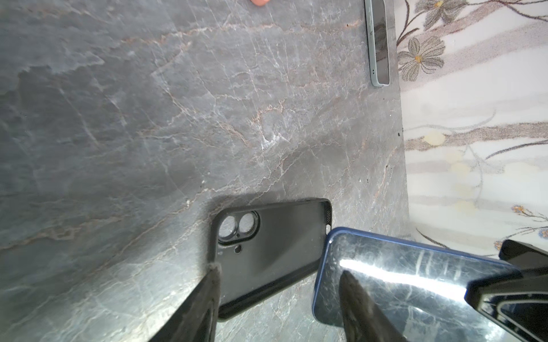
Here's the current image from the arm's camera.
If you stood beside the camera facing the same way as the lens, which side is the phone at 400,275 on, left or right?
Answer:
right
After a vertical flip (top swapped with bottom), which half of the image would the phone at 400,275 be in, left or right?
Answer:
right
